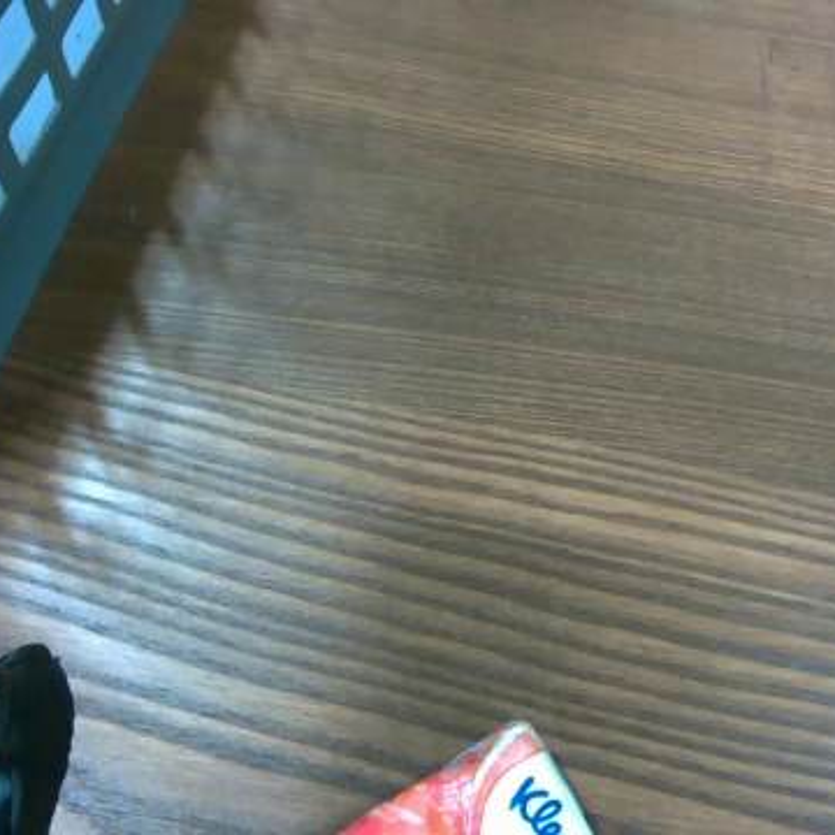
**Question:** How far to go forward till I'm level with the packet located at column 497, row 792?
**Answer:** 1.5 inches

**Question:** Please give the horizontal and the vertical move that line up the jaws with the packet located at column 497, row 792.
**Answer:** right 0.0 inches; down 2.8 inches

